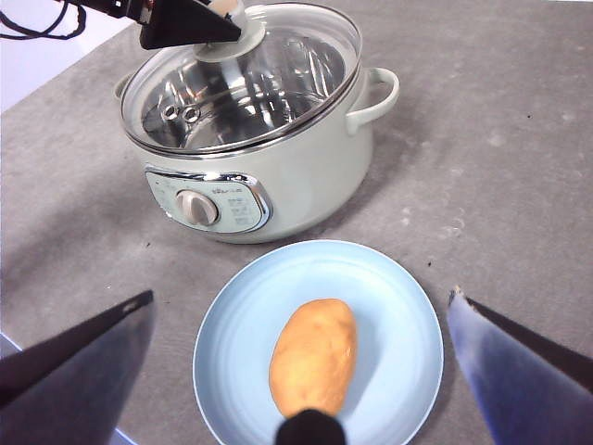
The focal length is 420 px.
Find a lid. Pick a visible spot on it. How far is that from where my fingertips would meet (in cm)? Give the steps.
Where the fingertips would meet: pixel (303, 301), depth ≈ 13.4 cm
Lid: pixel (217, 97), depth ≈ 49.1 cm
Ahead = object depth − fingertip depth = 49.1 − 13.4 = 35.7 cm
Right of the fingertips ≈ -10.2 cm
Down from the fingertips ≈ -17.1 cm
Straight-line distance = √(ahead² + right² + down²) = √(35.7² + (-10.2)² + (-17.1)²) = 40.9 cm
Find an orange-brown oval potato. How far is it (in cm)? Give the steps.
Location: (313, 359)
Edge pixels: (312, 300), (312, 407)
Apparent size = 407 − 300 = 107 px
True size ≈ 7.7 cm
Depth = focal length × true size / apparent size = 420 × 7.7 / 107 = 30.2 cm
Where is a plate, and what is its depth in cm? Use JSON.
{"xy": [396, 380], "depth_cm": 32.5}
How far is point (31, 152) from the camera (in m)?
0.631
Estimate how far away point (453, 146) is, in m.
0.485
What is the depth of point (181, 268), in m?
0.439
